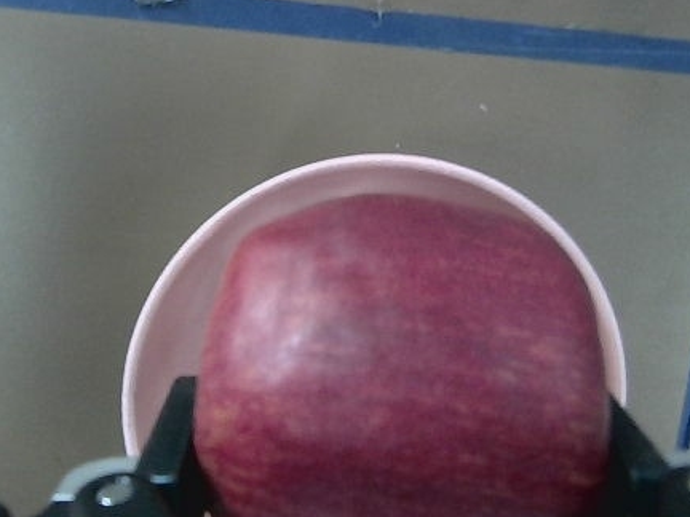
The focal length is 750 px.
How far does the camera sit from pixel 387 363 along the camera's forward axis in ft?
0.390

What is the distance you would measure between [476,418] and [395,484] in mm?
16

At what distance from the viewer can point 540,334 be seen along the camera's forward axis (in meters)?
0.124

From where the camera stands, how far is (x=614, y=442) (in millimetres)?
127

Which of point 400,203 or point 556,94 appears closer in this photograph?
point 400,203

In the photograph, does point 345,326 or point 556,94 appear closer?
point 345,326

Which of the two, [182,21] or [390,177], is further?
[182,21]

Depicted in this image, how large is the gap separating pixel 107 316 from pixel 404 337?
133 mm

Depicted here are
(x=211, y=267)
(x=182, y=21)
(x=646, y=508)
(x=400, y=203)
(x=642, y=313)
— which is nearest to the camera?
(x=646, y=508)

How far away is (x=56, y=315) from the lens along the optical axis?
223 millimetres

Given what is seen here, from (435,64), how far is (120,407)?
14.1 centimetres

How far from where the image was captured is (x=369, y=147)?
0.221m

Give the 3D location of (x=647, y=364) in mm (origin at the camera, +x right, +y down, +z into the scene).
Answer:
(97, 34, 242)

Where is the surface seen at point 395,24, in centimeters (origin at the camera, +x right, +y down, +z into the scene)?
(1.5, -6.8, 21.5)

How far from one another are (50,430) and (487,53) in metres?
0.175

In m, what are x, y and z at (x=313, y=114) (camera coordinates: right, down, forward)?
(-0.009, -0.043, 0.218)

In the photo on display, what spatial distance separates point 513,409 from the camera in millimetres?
120

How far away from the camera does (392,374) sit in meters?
0.119

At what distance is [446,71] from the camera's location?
219 millimetres

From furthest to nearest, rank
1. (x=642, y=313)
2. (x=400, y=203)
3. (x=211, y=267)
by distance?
(x=642, y=313)
(x=211, y=267)
(x=400, y=203)

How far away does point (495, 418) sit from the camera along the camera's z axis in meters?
0.119

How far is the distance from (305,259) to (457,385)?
0.033 metres

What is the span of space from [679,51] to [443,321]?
15.1 cm
